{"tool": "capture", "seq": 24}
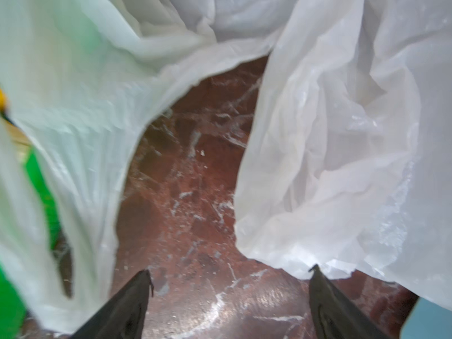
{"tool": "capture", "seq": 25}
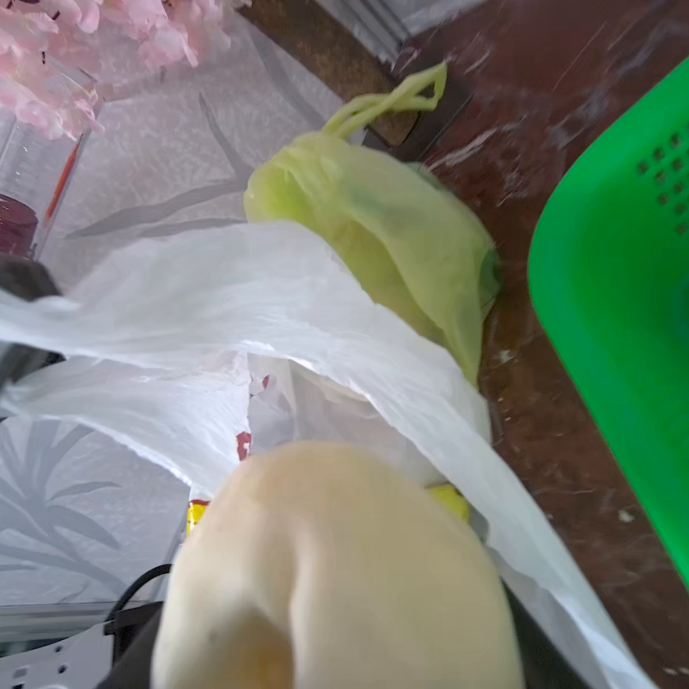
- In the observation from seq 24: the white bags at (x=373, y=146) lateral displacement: right 4 inches
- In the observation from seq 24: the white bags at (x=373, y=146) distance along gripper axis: 3 inches
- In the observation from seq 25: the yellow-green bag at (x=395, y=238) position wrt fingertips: right 1 inch, then up 1 inch, then forward 8 inches
